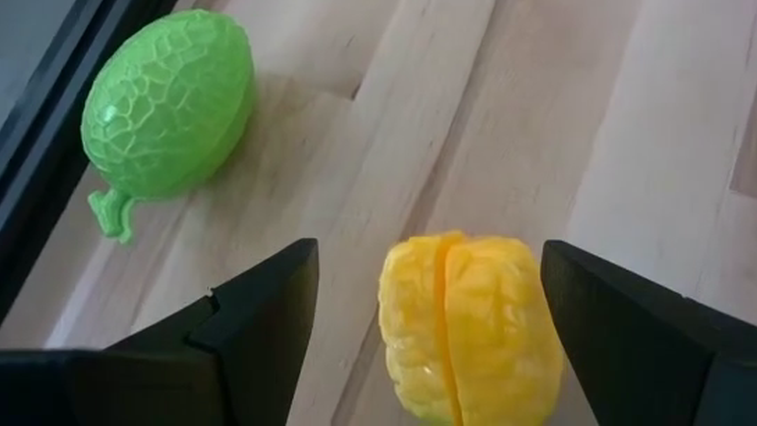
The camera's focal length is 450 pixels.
In a mirror-image copy of this picture, where would the yellow ridged fruit @ (471, 329) be relative to the green bumpy fruit @ (164, 106): right or left?
Options: left | right
left
If this photo were flipped top-to-bottom, which side of the green bumpy fruit @ (164, 106) would the yellow ridged fruit @ (471, 329) be on: left or right?
Options: left | right
right
